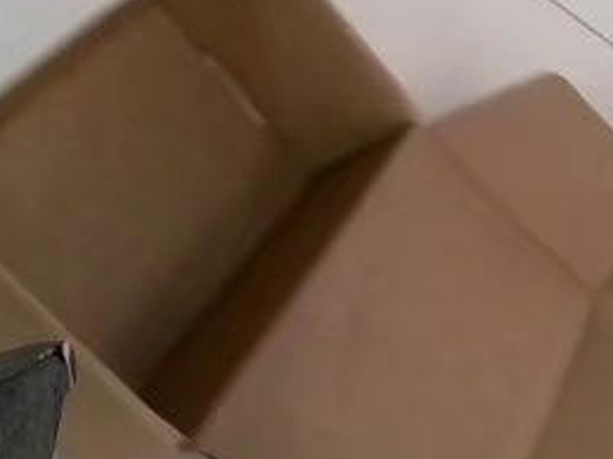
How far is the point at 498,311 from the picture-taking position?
30.2 centimetres

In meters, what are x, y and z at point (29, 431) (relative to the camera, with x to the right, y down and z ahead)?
(-0.027, 0.020, 0.091)

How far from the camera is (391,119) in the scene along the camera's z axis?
322 mm

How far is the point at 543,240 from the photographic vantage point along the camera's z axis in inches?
12.80

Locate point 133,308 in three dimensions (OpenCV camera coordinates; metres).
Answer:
(-0.053, 0.024, 0.288)

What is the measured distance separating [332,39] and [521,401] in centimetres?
13.2

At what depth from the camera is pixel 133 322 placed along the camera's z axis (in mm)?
286

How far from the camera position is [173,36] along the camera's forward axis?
32.6 centimetres

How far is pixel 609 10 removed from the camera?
450 millimetres

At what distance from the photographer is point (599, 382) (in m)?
0.302

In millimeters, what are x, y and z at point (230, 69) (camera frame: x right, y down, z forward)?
(-26, -56, 334)

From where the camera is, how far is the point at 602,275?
1.077 ft

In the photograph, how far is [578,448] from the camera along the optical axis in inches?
11.11
